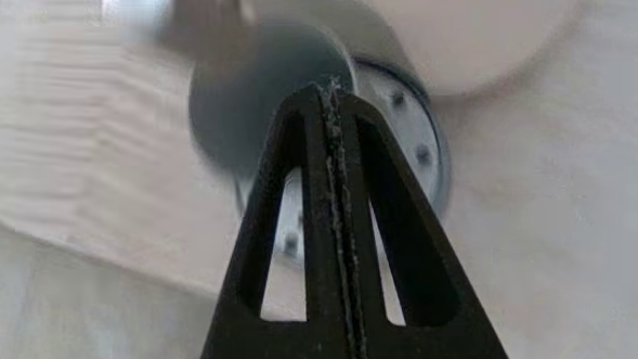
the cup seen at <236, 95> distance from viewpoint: 0.287 metres
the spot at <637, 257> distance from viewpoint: 0.389 metres
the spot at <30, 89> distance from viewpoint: 0.512 metres
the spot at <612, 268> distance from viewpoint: 0.391 metres
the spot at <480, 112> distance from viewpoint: 0.421 metres
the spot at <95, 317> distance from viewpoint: 1.339 metres
